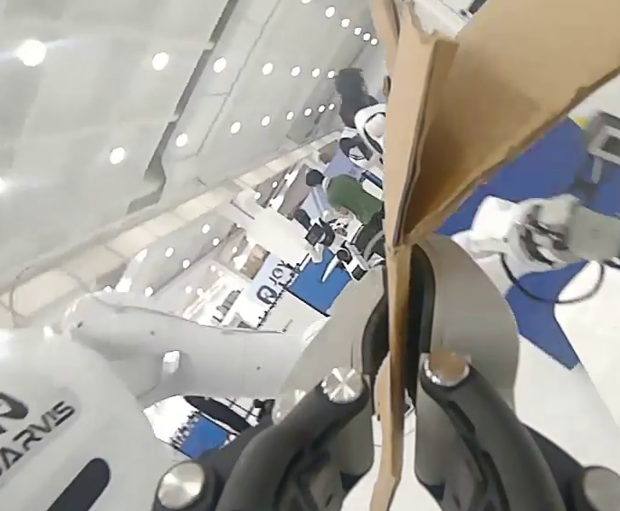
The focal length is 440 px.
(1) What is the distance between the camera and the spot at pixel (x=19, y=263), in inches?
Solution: about 180.9 in
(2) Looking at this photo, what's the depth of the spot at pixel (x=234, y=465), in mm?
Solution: about 79 mm
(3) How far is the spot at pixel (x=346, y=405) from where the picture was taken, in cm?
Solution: about 8.0 cm
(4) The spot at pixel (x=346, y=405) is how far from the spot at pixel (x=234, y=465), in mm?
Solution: about 23 mm
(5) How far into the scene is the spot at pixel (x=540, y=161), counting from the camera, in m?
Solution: about 1.186 m
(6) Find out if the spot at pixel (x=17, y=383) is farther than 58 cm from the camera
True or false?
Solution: false
